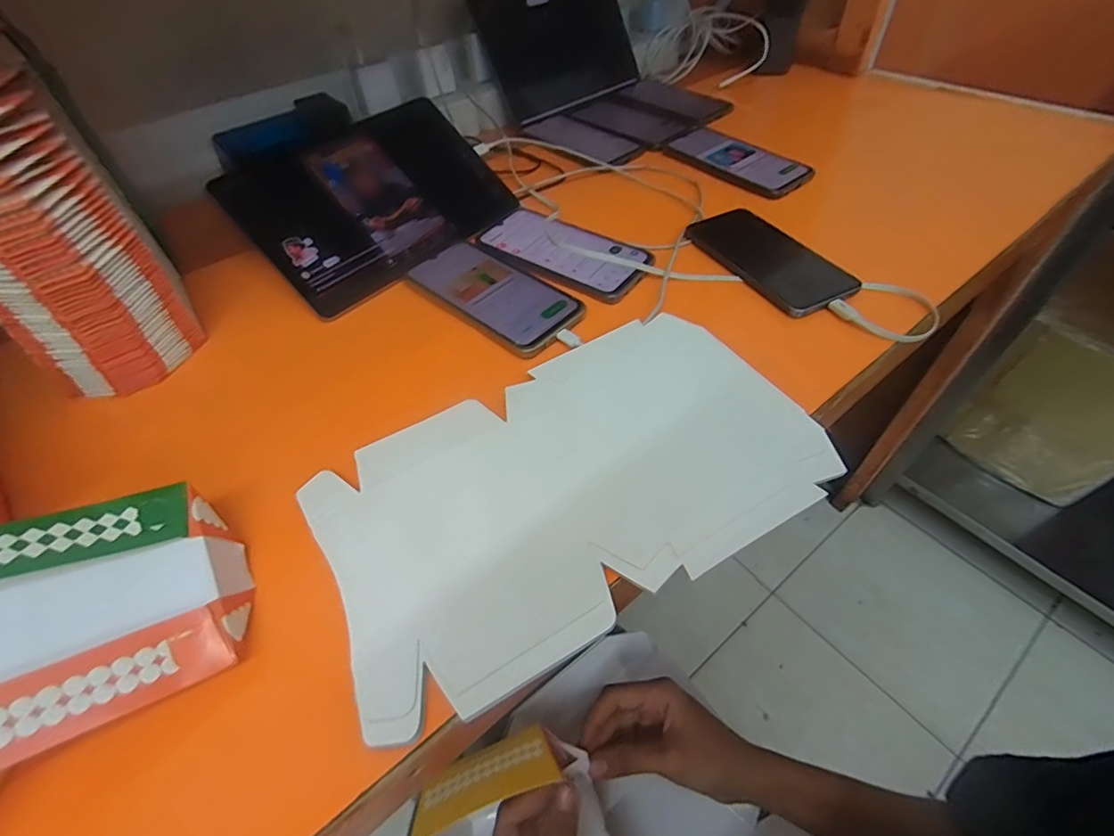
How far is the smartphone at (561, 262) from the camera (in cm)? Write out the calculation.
Edges: (491, 226), (638, 281)
True size across the view: about 15.5 cm
Size in the image = sqrt((638 - 491)^2 + (281 - 226)^2) = 157 px
Focal length: about 500 px
Distance = focal length * true size / size in the image = 500 * 15.5 / 157 = 49.4 cm
